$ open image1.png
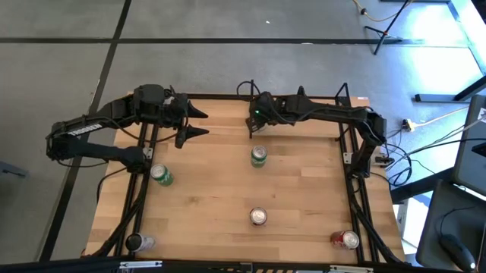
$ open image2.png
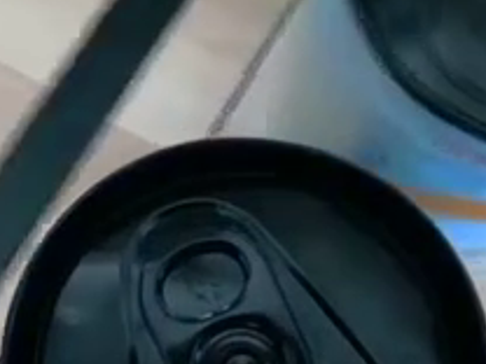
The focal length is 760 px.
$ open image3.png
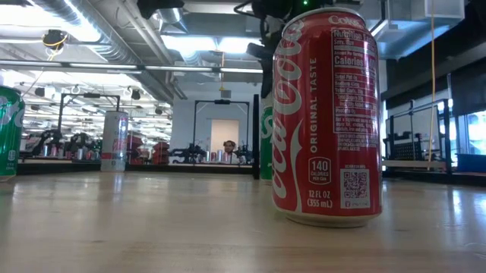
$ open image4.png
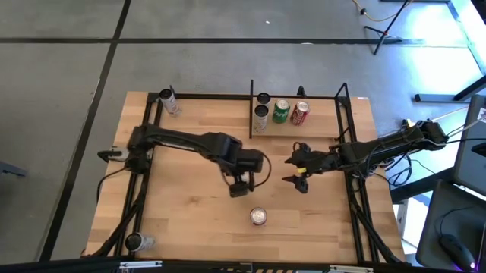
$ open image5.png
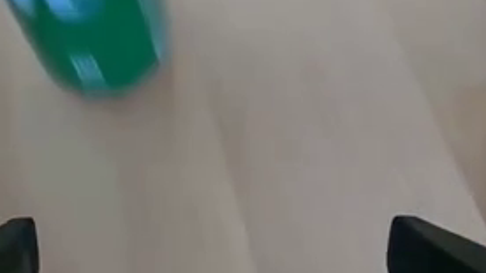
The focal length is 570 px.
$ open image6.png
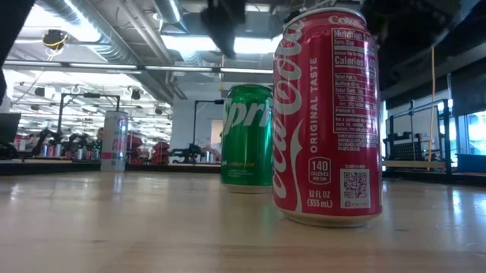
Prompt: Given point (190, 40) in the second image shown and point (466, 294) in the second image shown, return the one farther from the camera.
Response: point (190, 40) in the second image shown

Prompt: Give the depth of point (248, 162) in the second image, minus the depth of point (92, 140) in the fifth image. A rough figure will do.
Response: -17 centimeters

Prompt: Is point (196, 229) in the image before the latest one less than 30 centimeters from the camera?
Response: yes

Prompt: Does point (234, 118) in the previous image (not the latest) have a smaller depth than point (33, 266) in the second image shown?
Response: no

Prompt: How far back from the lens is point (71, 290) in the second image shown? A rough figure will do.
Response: 9 centimeters

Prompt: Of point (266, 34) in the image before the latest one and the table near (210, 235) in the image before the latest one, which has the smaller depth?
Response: the table near (210, 235) in the image before the latest one

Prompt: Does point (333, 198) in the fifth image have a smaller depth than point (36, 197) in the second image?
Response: no

